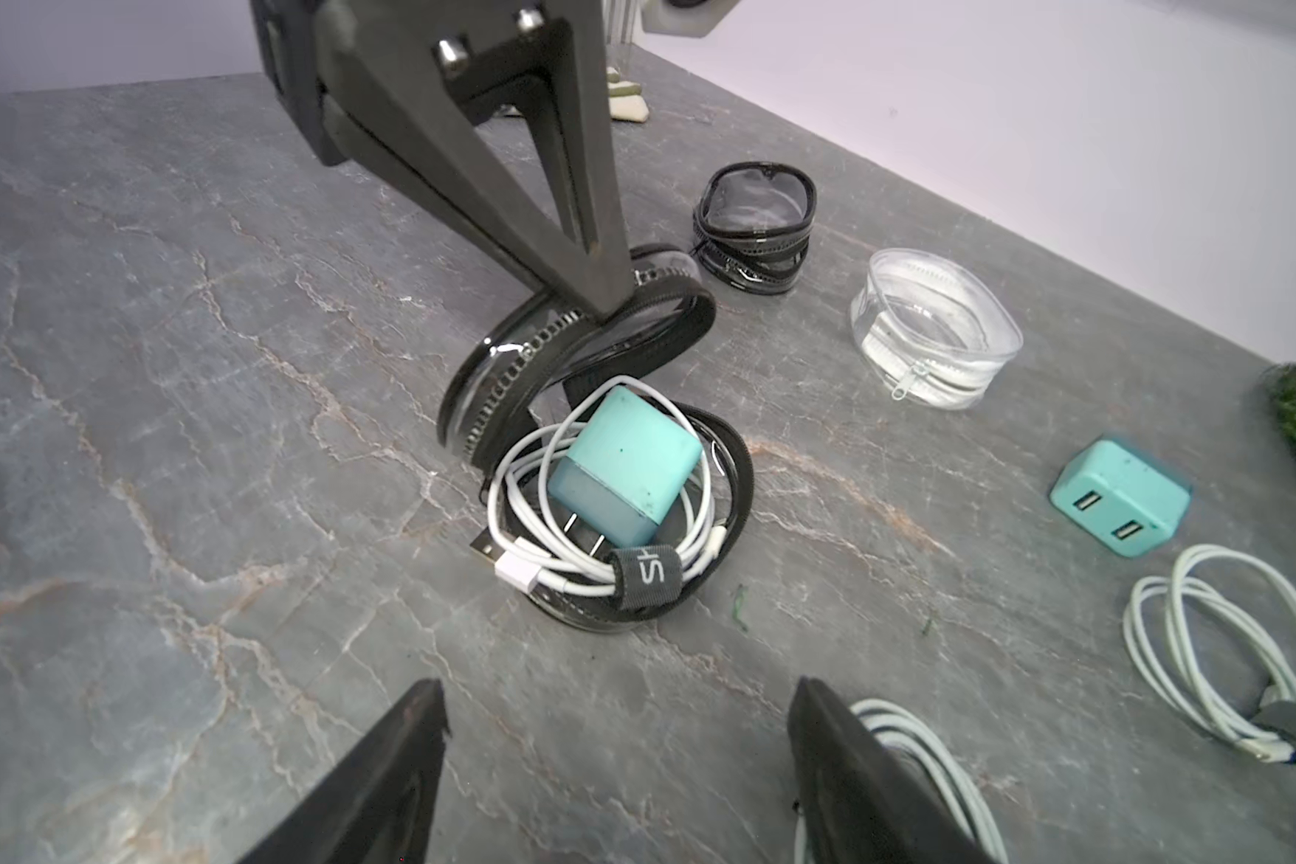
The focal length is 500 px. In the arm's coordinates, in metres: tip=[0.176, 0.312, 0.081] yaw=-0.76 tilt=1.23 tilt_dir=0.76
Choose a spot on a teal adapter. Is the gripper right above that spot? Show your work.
Teal adapter: at (630, 468)
Spot straight below the gripper: (582, 790)
Error right in the picture ≈ 0.006 m
Error up in the picture ≈ 0.066 m
Picture right, in the arm's axes = (cos(yaw), sin(yaw)) = (cos(-0.76), sin(-0.76)) = (0.725, -0.689)
Picture up, in the arm's axes = (-sin(yaw), cos(yaw)) = (0.689, 0.725)
Move = error right × picture right + error up × picture up = 0.006 × (0.725, -0.689) + 0.066 × (0.689, 0.725) = (0.050, 0.044) m
New position = tip + move = (0.176, 0.312) + (0.050, 0.044) = (0.226, 0.356) m
Length of the move = √(0.050² + 0.044²) = 0.067 m
Lined up (within 0.02 m)? 0.067 ≥ 0.02, so no
